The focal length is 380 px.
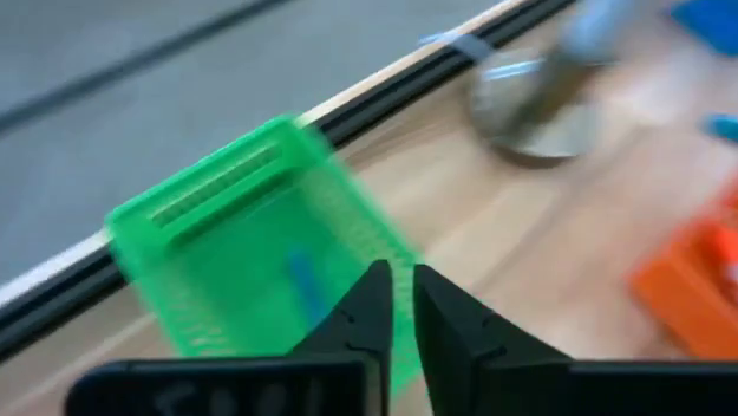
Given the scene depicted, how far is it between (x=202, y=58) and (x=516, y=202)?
882 mm

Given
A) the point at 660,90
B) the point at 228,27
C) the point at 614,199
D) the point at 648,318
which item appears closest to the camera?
the point at 648,318

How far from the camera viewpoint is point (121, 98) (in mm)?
851

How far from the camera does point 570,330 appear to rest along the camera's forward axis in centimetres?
23.8

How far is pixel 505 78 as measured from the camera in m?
0.291

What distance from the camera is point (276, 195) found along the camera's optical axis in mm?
257

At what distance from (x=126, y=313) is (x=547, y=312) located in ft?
0.839

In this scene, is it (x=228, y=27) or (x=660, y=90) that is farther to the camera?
(x=228, y=27)

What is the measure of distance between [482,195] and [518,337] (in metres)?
0.217

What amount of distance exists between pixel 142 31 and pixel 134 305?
95.4cm

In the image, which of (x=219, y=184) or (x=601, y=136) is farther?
(x=601, y=136)

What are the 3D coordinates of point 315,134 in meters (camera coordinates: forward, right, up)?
(0.263, -0.036, 0.050)

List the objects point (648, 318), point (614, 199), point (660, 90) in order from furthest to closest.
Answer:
point (660, 90) > point (614, 199) > point (648, 318)

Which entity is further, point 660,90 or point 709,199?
point 660,90

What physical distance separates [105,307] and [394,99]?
228 mm

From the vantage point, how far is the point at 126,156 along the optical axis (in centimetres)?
79.2

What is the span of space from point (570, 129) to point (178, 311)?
28.9 cm

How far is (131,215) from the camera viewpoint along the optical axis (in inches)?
7.54

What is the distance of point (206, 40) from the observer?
3.056ft

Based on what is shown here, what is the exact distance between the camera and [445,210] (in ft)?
0.865

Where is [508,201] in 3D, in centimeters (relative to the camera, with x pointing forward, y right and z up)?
(27.2, 10.0, 0.5)

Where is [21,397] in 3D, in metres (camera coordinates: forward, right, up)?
(0.200, -0.183, -0.100)

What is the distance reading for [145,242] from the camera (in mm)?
208
